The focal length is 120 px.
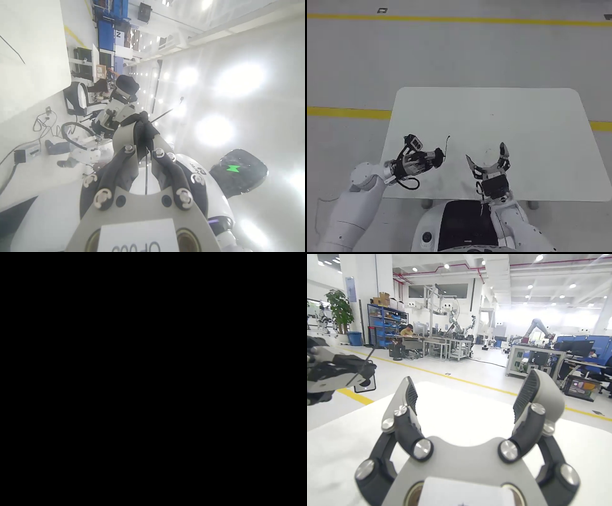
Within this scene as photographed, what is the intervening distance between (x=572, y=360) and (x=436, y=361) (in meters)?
3.72

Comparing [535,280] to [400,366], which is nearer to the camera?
[400,366]

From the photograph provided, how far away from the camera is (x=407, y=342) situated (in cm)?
380.2

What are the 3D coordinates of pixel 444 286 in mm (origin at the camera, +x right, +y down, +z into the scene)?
(-767, -4955, 5615)

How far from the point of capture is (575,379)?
2342 millimetres

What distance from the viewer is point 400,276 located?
18.109 feet

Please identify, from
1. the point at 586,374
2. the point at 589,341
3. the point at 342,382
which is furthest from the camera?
the point at 586,374

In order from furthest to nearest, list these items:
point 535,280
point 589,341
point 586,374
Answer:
point 535,280
point 586,374
point 589,341

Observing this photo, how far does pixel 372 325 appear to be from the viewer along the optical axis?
409.7cm

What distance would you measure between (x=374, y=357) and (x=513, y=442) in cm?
442.0

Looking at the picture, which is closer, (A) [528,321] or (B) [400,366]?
(B) [400,366]

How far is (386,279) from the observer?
387.9 centimetres

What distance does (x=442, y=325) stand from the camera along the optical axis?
475.6cm

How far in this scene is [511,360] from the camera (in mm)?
3143

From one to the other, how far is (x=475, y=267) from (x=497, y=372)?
181.80 inches

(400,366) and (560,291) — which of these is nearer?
(400,366)

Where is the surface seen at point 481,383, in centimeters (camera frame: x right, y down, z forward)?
(50.5, 5.8, 260.4)

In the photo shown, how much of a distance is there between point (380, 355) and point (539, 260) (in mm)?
6652

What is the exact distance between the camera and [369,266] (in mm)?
3497

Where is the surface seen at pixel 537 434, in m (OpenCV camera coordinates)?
(0.043, 0.029, 0.063)

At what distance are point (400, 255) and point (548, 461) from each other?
291.28 inches

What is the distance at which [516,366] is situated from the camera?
124.88 inches

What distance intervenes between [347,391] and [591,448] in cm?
257.4
